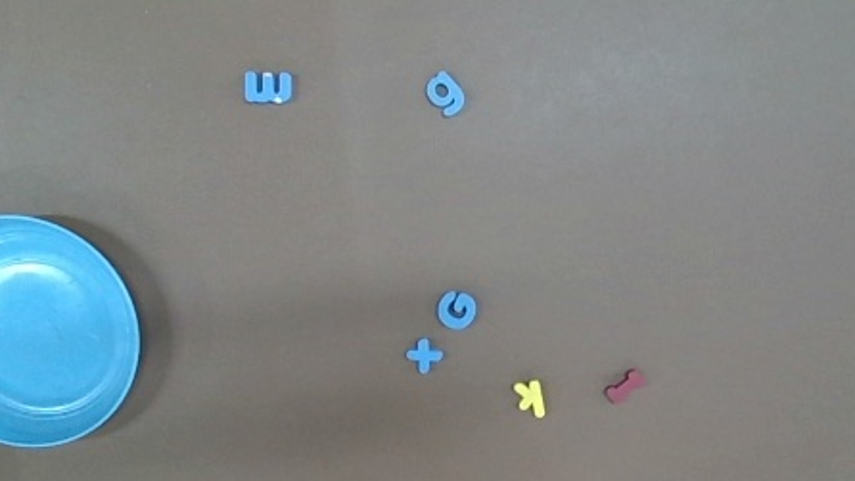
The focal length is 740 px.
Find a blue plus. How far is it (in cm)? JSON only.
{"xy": [420, 353], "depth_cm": 63.9}
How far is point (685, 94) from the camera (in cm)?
59.9
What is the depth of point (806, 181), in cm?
61.1
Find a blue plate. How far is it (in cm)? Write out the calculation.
Location: (22, 322)
Opposite edges: (21, 217), (21, 445)
Size in pixels = 445 - 217 = 228 px
Real size ≈ 19.6 cm
Depth = focal length · real size / size in pixels = 740 · 19.6 / 228 = 63.6 cm
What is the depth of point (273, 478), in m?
0.66
